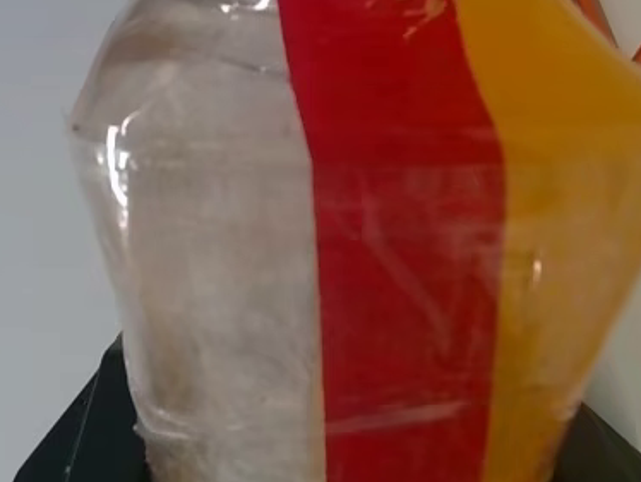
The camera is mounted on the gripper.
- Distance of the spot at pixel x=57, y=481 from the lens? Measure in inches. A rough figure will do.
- 2 in
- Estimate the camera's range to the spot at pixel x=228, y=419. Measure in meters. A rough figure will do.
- 0.06 m
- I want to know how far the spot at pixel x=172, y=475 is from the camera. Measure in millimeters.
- 63 mm
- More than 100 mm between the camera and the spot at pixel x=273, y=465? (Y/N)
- N
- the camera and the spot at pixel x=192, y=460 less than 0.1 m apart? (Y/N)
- Y
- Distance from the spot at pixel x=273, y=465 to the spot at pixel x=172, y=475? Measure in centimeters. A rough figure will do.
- 1 cm
